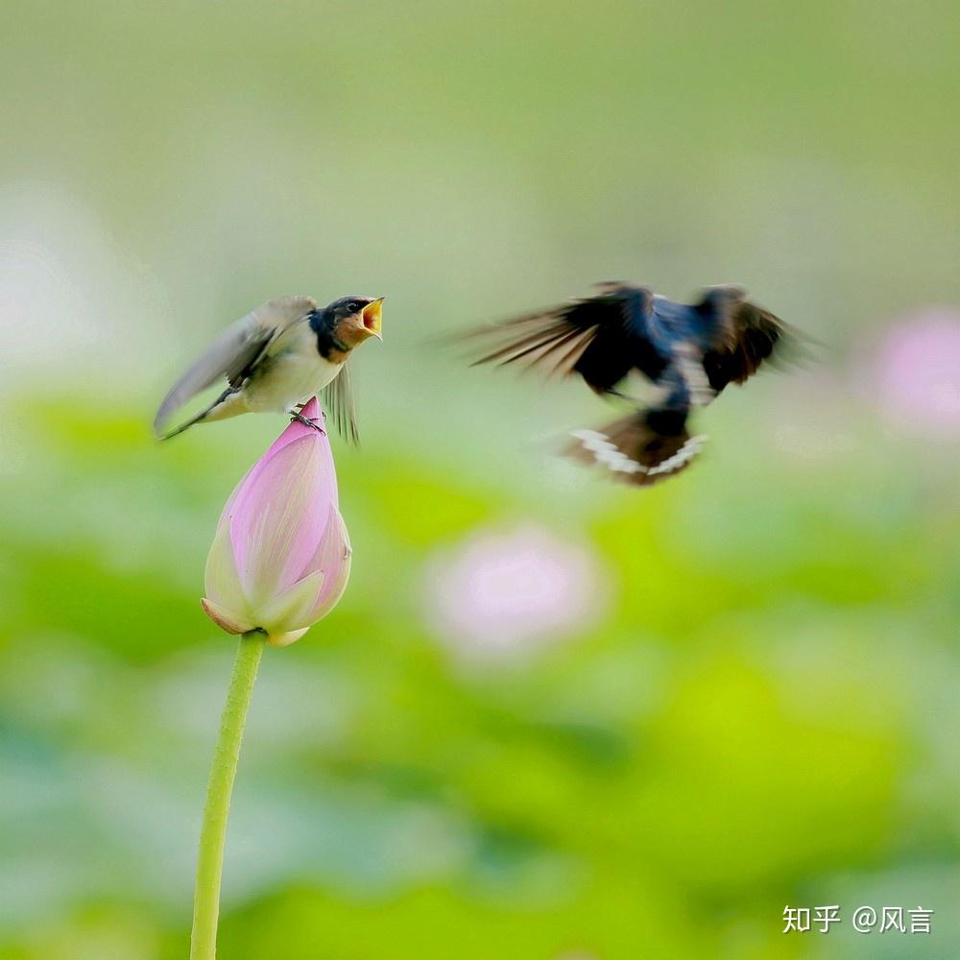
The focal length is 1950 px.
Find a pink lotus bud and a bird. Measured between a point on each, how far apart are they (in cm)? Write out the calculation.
Pink lotus bud: at (281, 541), depth ≈ 110.2 cm
Bird: at (652, 353), depth ≈ 112.7 cm
Difference across the image ≈ 23.8 cm
Depth difference = 112.7 - 110.2 = 2.5 cm
Total distance = sqrt(difference across the image^2 + depth difference^2) = sqrt(23.8^2 + 2.5^2) = 23.9 cm
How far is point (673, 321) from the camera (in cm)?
114.4
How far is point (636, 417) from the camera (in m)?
1.144
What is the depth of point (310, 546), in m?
1.102
